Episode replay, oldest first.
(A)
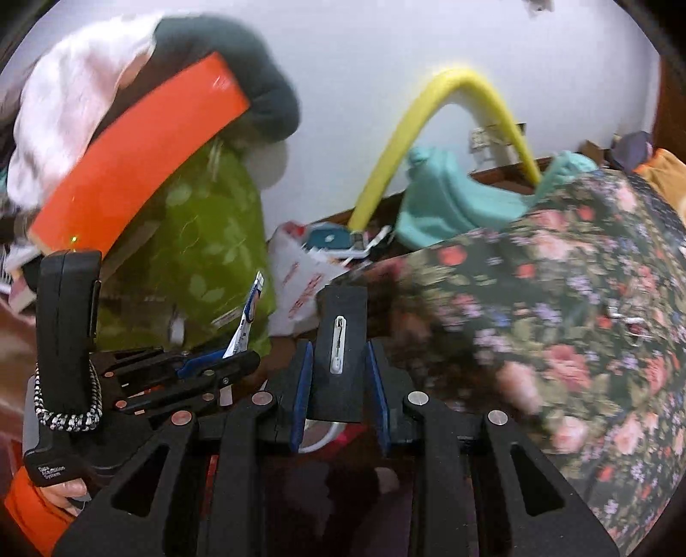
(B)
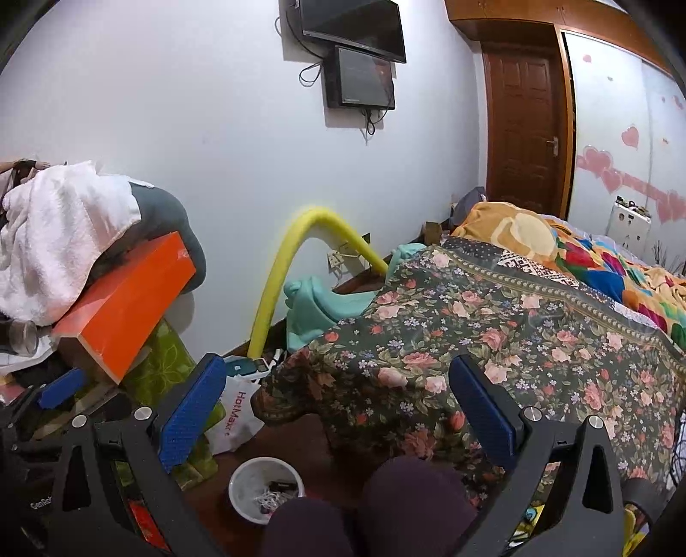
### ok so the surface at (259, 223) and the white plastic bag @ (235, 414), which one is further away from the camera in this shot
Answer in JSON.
{"result": "surface at (259, 223)"}

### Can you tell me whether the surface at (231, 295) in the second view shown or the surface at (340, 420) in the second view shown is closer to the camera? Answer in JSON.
{"result": "surface at (340, 420) in the second view shown"}

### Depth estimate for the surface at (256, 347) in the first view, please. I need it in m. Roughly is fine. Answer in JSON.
{"result_m": 0.71}

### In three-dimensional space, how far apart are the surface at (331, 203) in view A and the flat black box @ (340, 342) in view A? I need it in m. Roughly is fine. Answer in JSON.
{"result_m": 0.81}

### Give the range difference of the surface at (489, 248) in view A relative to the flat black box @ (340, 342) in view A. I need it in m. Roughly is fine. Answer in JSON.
{"result_m": 0.12}

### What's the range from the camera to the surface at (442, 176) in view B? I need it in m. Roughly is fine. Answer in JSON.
{"result_m": 1.83}

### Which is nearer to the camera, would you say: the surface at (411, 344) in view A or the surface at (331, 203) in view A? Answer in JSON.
{"result": "surface at (411, 344) in view A"}

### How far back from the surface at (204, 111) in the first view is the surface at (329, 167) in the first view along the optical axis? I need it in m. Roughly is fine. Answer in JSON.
{"result_m": 0.54}

